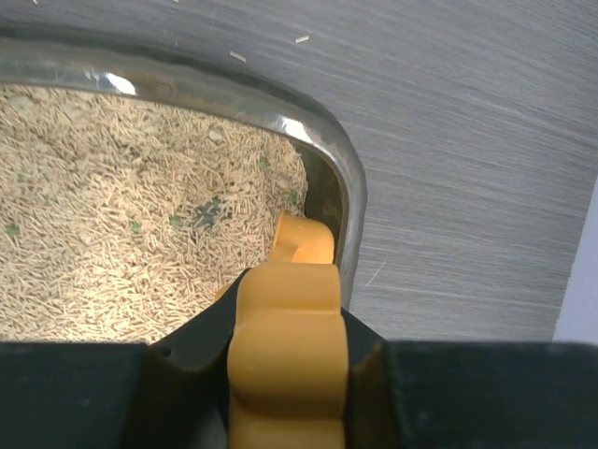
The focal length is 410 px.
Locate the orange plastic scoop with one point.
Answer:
(291, 310)

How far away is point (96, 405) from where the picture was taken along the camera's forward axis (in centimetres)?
3.2

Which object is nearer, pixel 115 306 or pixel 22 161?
pixel 22 161

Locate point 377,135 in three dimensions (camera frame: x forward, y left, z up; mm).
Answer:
(331, -63, 72)

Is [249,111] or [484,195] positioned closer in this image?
[249,111]

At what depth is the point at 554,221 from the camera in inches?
16.31

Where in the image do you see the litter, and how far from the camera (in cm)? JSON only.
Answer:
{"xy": [81, 253], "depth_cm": 24.7}

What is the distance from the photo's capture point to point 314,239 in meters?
0.199

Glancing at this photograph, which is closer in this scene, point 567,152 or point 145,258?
point 145,258

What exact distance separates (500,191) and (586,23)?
0.182 metres

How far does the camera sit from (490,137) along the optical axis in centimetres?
37.1

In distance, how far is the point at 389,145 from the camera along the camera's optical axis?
1.101 feet

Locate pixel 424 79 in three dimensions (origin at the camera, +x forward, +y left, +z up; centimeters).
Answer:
(33.9, -10.4, 12.0)

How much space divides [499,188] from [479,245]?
0.056 meters

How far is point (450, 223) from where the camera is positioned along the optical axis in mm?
369

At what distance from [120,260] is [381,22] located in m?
0.263

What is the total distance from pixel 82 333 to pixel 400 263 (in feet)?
0.827

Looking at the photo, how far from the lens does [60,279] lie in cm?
24.5

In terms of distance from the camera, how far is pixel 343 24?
1.012ft
